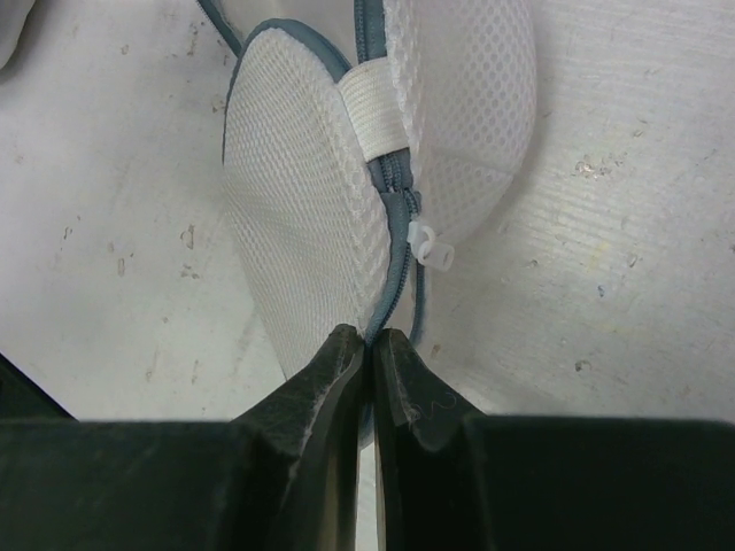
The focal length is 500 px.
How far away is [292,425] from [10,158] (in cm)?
41.7

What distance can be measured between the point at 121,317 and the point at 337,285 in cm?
21.7

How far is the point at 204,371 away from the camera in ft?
0.941

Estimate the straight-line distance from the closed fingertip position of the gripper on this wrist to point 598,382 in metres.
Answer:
0.108

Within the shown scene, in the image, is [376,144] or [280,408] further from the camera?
[376,144]

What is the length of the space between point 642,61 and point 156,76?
0.902 ft

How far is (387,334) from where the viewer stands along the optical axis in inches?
5.14

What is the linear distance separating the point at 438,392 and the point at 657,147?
160 millimetres

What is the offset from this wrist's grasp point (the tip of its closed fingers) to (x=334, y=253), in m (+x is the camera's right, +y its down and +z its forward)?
(-0.010, -0.025, 0.009)

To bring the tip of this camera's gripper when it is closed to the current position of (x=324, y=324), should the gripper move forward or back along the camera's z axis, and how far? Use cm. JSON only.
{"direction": "forward", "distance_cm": 2.6}

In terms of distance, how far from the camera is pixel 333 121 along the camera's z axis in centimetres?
14.4

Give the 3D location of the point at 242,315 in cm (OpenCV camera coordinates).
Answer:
(-6.9, 2.2, 27.7)

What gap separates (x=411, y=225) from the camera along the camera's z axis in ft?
0.463

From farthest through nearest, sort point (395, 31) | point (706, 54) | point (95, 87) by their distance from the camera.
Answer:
point (95, 87), point (706, 54), point (395, 31)

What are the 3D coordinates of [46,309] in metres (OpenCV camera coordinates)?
(-0.226, 0.024, 0.353)

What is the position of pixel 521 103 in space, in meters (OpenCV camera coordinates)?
(0.052, -0.058, 0.166)

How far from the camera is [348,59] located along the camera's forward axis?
5.82 inches

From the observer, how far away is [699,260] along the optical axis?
184 mm

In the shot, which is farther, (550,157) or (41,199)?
(41,199)

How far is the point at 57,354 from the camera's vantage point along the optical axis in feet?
1.133

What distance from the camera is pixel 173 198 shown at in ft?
0.999

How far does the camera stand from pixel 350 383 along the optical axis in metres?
0.104

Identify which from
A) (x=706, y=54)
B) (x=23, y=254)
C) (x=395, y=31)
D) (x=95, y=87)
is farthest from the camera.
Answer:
(x=23, y=254)

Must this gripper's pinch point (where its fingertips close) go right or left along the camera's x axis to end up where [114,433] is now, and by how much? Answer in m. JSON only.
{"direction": "left", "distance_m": 0.017}

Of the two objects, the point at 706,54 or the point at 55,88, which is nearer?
the point at 706,54

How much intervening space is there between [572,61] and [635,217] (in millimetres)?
72

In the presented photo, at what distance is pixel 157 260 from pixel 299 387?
245mm
